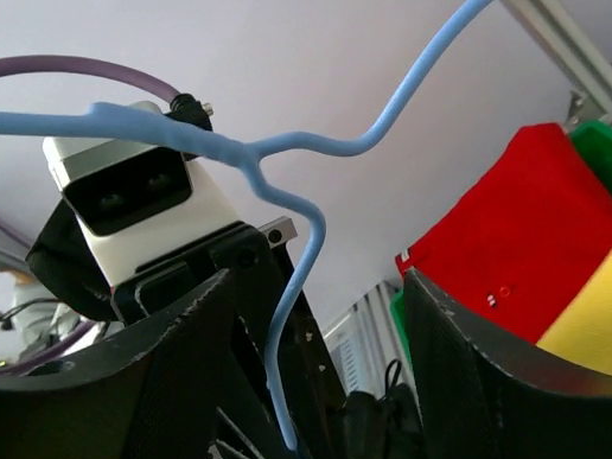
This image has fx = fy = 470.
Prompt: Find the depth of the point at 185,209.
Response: Approx. 7.6 inches

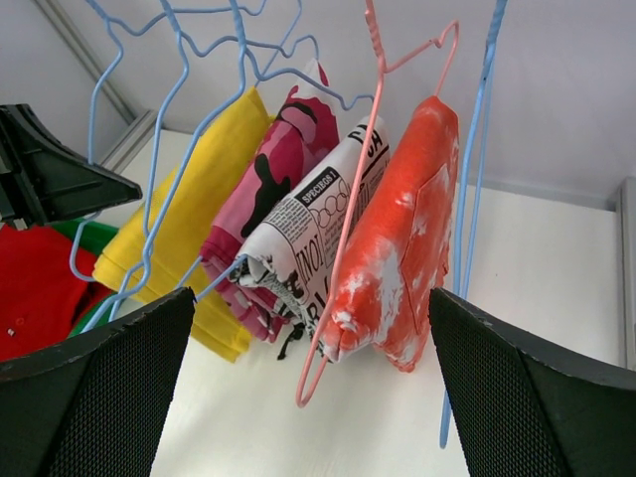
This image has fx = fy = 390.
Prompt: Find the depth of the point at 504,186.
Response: Approx. 26.8 inches

